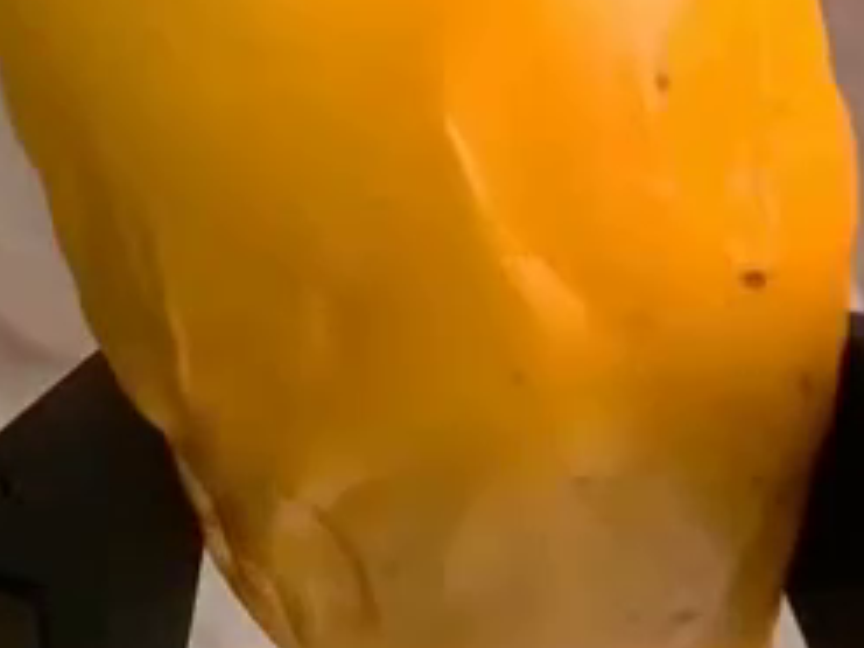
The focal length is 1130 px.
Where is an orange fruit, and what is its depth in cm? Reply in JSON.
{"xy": [404, 124], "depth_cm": 6.4}
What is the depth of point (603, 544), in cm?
7.4
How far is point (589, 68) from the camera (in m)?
0.06
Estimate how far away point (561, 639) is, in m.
0.08
